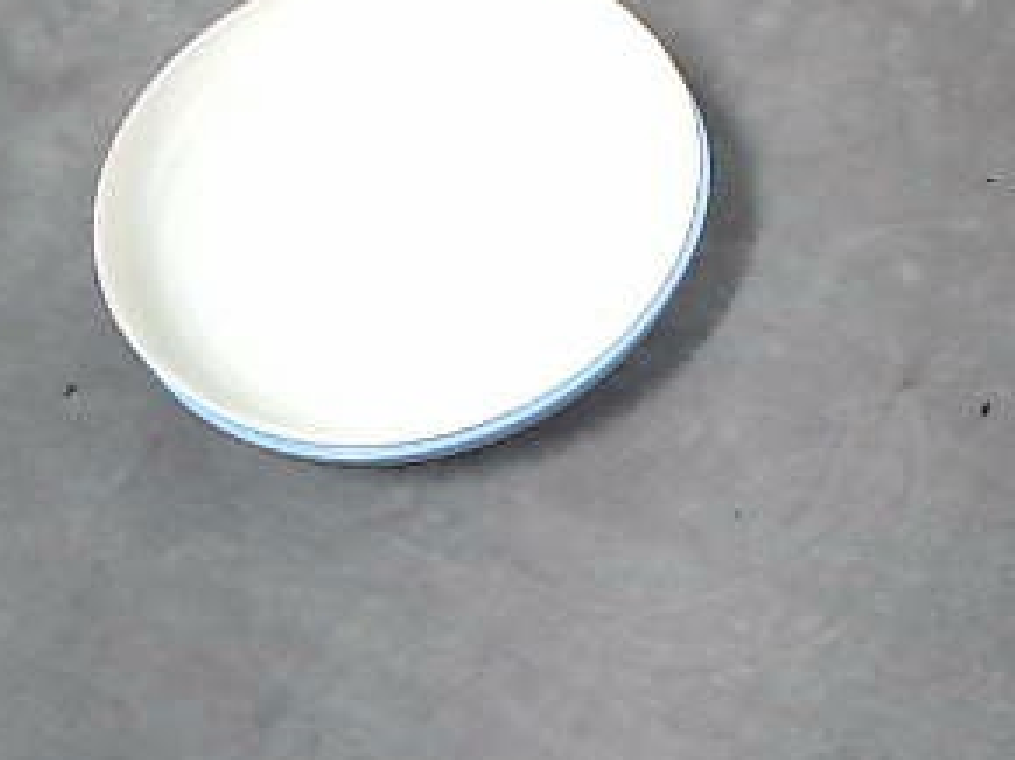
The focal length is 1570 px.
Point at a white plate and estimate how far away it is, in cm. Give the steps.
Location: (397, 187)
Endpoints: (132, 342), (677, 70)
Span in the image = √((677 - 132)² + (342 - 70)²) = 609 px
True span ≈ 19.9 cm
Distance = focal length · true span / span in the image = 1570 · 19.9 / 609 = 51.3 cm
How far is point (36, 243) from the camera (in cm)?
58.2
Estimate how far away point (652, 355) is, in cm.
49.6
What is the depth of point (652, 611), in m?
0.447
